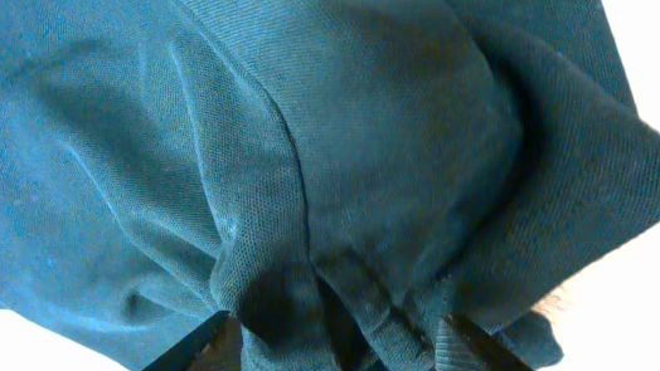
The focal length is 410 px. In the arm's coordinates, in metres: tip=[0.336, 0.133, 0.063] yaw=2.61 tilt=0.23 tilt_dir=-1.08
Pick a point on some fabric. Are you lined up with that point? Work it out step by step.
Fabric: pixel (267, 177)
Going straight down, the gripper lands at: (370, 229)
Gap right in the picture ≈ -0.024 m
Gap up in the picture ≈ 0.030 m
Picture right, in the arm's axes = (cos(yaw), sin(yaw)) = (cos(2.61), sin(2.61)) = (-0.862, 0.507)
Picture up, in the arm's axes = (-sin(yaw), cos(yaw)) = (-0.507, -0.862)
Move = gap right × picture right + gap up × picture up = -0.024 × (-0.862, 0.507) + 0.030 × (-0.507, -0.862) = (0.005, -0.038) m
Target = tip + move = (0.336, 0.133) + (0.005, -0.038) = (0.341, 0.095) m
Distance to move = √(0.005² + (-0.038)²) = 0.038 m
Lined up (within 0.02 m)? 0.038 ≥ 0.02, so no
